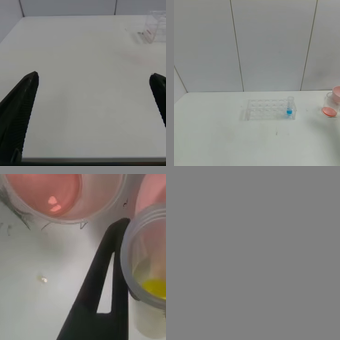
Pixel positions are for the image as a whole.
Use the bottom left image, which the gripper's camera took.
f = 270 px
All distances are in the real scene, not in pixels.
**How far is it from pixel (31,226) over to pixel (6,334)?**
10.3 cm

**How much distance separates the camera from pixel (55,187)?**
26.5 cm

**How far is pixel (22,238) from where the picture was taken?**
26.5 cm

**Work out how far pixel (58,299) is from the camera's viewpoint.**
28.0 cm

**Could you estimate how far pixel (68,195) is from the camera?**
26.9 cm

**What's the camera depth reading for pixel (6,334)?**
27.1 cm

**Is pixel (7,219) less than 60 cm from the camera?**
Yes

